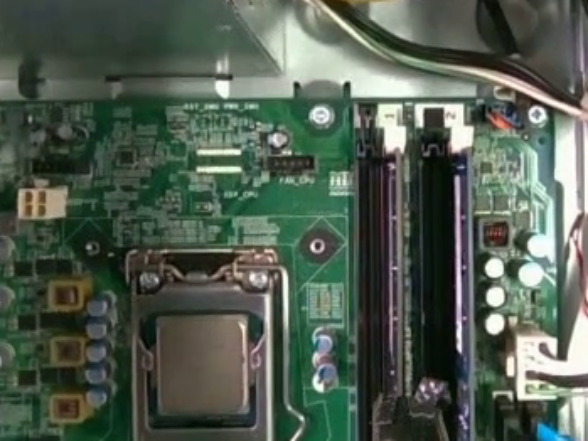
Please report the distance between the lens and the processor socket @ column 204, row 366.
A. 155 mm
B. 225 mm
B. 225 mm
Please report the distance between the lens and the spot at column 575, row 162.
A. 1711 mm
B. 869 mm
C. 224 mm
D. 441 mm
C. 224 mm
Please report the distance between the lens and the spot at column 502, row 111.
A. 209 mm
B. 582 mm
C. 348 mm
A. 209 mm
Please report the distance between the lens and the spot at column 10, row 206.
A. 487 mm
B. 234 mm
C. 112 mm
D. 54 mm
B. 234 mm
Please report the distance between the lens and the spot at column 122, row 217.
A. 230 mm
B. 402 mm
A. 230 mm
Please report the distance between the lens and the spot at column 513, row 268.
A. 142 mm
B. 216 mm
B. 216 mm
